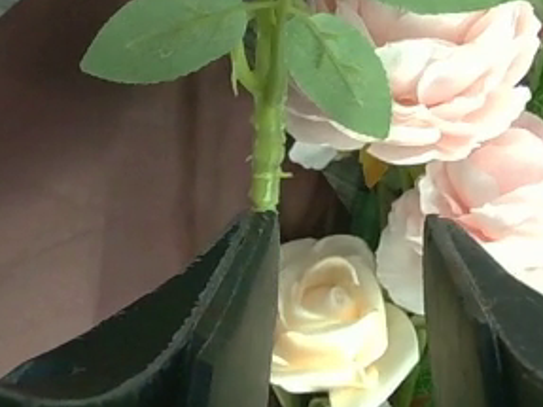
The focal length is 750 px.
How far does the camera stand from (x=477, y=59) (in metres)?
0.16

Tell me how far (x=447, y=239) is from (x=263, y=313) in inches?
1.38

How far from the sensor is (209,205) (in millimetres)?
195

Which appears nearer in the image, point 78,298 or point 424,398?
point 78,298

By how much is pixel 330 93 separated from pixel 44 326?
81 mm

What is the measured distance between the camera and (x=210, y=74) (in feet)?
0.60

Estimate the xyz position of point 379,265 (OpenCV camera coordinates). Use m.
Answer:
(0.029, 0.017, 0.199)

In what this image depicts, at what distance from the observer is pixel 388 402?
213 millimetres

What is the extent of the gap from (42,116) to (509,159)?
0.10m

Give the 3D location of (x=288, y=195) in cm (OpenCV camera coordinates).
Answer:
(0.5, -0.2, 21.0)

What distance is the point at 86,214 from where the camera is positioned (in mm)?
173

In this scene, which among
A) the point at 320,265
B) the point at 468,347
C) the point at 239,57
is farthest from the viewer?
the point at 320,265

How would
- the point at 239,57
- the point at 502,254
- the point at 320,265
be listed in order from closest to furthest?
the point at 239,57, the point at 502,254, the point at 320,265

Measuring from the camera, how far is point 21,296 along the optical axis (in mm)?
168

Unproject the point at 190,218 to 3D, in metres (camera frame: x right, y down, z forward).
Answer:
(-0.020, 0.004, 0.192)

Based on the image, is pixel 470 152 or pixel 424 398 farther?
pixel 424 398

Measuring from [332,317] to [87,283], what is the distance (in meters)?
0.06

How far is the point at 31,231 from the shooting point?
0.17 m

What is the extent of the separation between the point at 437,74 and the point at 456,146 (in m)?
0.02

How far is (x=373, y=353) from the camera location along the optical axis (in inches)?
7.90

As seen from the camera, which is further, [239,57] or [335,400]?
[335,400]

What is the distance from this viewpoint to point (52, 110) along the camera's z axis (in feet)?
0.53
